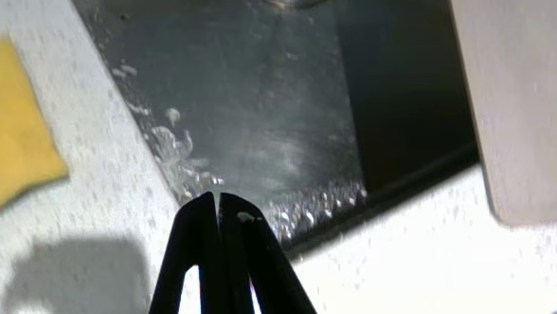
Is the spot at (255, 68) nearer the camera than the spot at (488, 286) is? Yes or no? no
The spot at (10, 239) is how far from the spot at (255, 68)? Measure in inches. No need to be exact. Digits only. 14
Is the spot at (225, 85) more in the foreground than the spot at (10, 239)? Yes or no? no
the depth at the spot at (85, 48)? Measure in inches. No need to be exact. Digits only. 15
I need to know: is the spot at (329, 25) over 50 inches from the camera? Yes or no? no
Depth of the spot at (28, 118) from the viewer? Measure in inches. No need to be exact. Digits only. 14
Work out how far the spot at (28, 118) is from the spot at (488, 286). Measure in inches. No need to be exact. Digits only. 11
